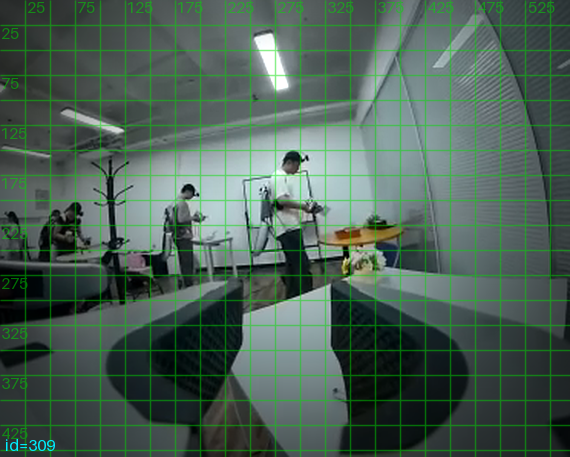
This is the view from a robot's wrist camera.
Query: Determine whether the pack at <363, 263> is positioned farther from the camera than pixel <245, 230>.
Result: no
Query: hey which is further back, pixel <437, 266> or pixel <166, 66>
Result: pixel <166, 66>
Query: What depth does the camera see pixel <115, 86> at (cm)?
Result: 338 cm
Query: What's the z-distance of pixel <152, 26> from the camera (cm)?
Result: 215 cm
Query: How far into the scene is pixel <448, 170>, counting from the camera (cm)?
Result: 139 cm
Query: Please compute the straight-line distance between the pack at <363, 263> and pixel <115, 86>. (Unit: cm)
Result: 520 cm
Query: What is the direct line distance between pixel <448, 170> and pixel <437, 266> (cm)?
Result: 90 cm
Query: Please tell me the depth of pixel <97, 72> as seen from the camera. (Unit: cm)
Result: 281 cm
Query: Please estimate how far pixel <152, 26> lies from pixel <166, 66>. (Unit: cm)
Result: 101 cm
